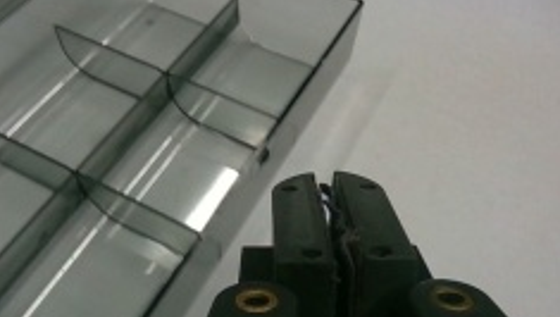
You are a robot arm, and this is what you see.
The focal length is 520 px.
Of the surface at 372,311 and the surface at 179,251, the shallower in depth is the surface at 372,311.
Of the surface at 32,127 and the surface at 163,27, the more distant from the viewpoint is the surface at 163,27.
Along the camera's viewing axis, the surface at 284,56 is 26.5 centimetres out.
